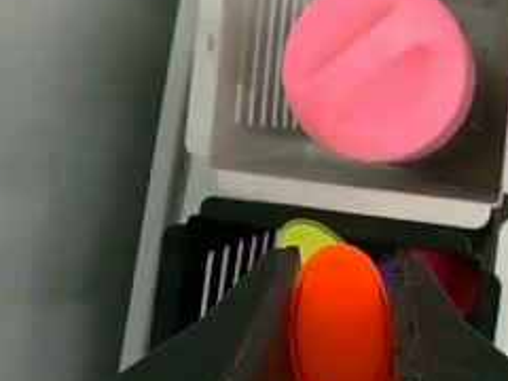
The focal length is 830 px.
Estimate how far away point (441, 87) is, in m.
0.179
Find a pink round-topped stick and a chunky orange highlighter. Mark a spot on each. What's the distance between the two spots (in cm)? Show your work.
Pink round-topped stick: pixel (377, 68), depth: about 17.5 cm
Chunky orange highlighter: pixel (343, 356), depth: about 12.8 cm
Difference in the image plane: about 5.0 cm
Depth difference = 17.5 - 12.8 = 4.7 cm
Distance = sqrt(difference in the image plane^2 + depth difference^2) = sqrt(5.0^2 + 4.7^2) = 6.9 cm
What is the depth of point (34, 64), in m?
0.364
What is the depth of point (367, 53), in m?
0.174
